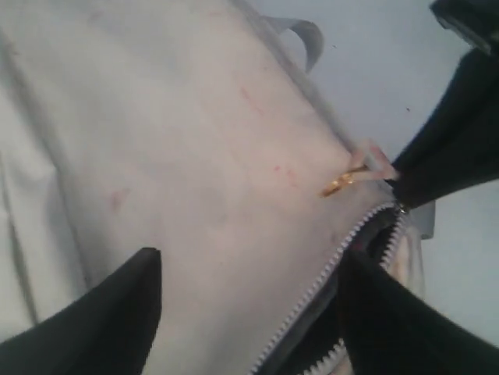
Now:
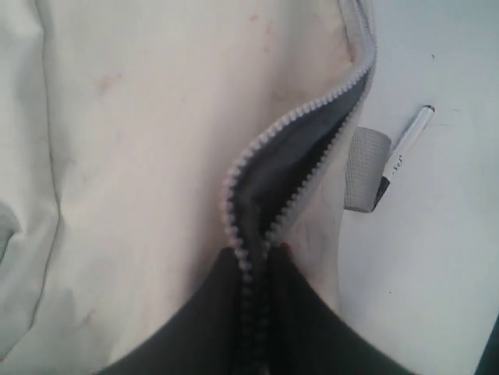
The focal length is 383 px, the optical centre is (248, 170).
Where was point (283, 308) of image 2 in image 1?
on the gripper
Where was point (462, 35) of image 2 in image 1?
[421, 90]
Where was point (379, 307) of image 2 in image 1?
hidden
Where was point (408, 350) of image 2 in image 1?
out of view
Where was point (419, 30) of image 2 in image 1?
[384, 94]
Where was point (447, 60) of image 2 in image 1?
[415, 114]
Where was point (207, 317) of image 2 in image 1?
on the gripper
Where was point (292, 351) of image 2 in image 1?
on the gripper
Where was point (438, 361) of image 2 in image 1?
out of view
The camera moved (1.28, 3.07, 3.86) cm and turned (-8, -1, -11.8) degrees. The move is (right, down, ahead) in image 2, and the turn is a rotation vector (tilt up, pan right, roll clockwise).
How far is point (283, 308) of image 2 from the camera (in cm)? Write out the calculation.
Match in image 1: it moves with the camera, so can't triangulate
Estimated depth ≈ 8.3 cm
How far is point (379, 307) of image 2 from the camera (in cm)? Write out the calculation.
Match in image 1: hidden, so can't triangulate
Estimated depth ≈ 32.6 cm
